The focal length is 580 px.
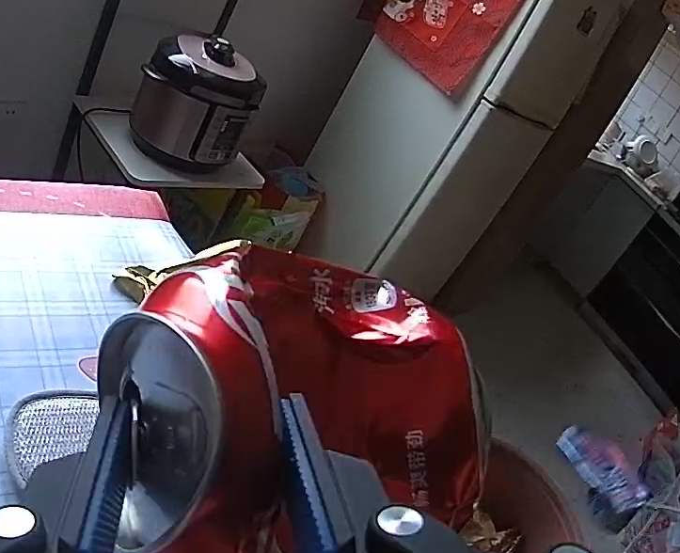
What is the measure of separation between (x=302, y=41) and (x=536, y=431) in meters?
1.61

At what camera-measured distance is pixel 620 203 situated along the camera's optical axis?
9.871 ft

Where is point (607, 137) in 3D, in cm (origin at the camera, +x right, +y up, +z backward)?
(169.8, 82.6, -326.5)

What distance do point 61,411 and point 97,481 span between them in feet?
0.99

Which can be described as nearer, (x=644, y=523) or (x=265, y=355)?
(x=265, y=355)

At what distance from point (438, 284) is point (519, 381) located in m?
0.59

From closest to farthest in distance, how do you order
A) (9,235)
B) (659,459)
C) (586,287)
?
(9,235)
(659,459)
(586,287)

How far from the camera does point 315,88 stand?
1.87m

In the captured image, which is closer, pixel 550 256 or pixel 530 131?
pixel 530 131

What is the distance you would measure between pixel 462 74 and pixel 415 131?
0.22m

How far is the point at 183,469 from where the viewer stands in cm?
9.9

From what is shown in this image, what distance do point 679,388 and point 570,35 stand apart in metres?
2.30

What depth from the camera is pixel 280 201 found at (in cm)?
172.8

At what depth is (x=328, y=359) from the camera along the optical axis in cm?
12.3

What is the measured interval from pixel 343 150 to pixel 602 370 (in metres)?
1.95

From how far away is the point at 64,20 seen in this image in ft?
3.82

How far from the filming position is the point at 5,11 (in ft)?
3.41

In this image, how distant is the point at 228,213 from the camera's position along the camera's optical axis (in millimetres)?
1496

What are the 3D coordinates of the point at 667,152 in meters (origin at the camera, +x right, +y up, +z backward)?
(2.151, 0.756, -3.243)

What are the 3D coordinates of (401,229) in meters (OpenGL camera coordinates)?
(0.179, 0.135, -1.670)

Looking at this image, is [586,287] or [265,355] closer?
[265,355]

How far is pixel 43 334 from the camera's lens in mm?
399

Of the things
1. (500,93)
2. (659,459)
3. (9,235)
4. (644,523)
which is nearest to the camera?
(9,235)
